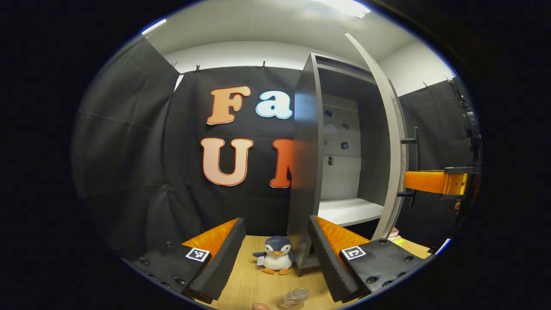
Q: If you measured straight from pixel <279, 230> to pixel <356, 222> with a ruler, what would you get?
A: Around 52.9 centimetres
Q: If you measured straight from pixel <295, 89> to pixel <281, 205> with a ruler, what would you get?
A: Around 84.4 centimetres
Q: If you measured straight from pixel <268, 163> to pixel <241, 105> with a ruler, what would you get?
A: Around 44.2 centimetres
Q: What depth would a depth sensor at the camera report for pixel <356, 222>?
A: Around 32.2 centimetres
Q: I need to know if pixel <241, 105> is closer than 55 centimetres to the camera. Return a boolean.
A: False
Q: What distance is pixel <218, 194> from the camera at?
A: Around 71.8 centimetres
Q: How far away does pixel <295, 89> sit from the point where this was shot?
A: Around 83.5 centimetres
